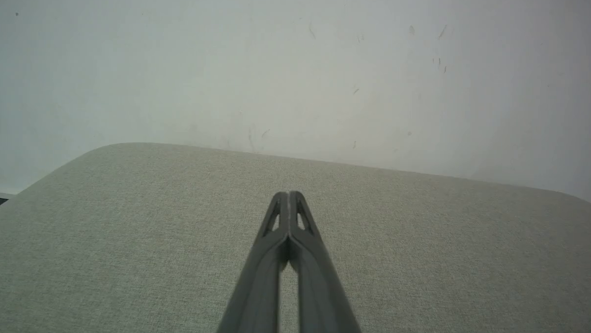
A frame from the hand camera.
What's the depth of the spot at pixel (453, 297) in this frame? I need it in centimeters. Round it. 23 centimeters
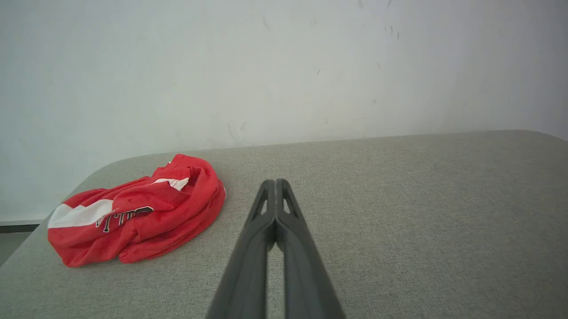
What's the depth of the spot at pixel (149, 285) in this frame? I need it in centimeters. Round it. 22 centimeters
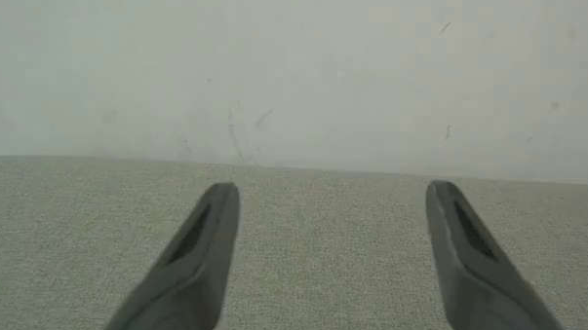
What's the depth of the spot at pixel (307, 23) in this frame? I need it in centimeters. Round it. 52 centimeters
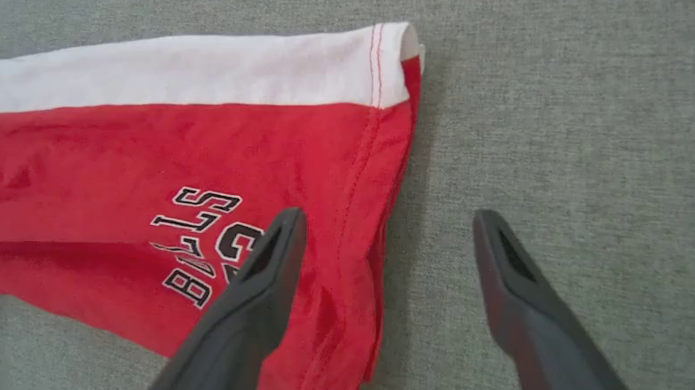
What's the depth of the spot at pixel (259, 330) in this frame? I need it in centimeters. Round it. 8 centimeters
